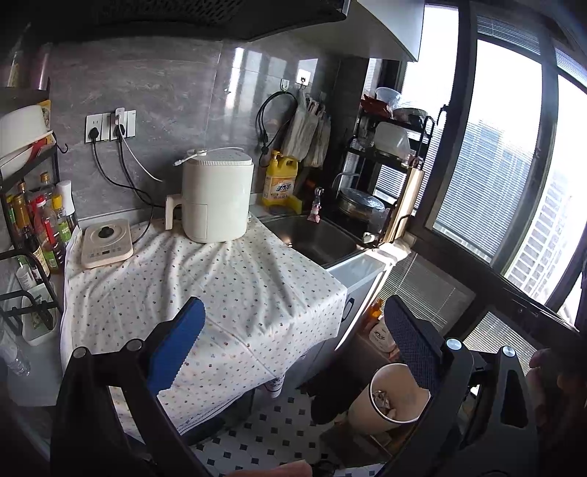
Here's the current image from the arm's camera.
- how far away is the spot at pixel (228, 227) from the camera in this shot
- 26.0 inches
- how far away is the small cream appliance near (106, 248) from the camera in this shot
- 18.9 inches
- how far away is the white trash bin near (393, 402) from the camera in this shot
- 25.9 inches
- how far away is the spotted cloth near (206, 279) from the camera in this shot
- 20.8 inches
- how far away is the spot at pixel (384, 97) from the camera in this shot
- 30.6 inches
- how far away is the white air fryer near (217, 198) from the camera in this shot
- 23.3 inches
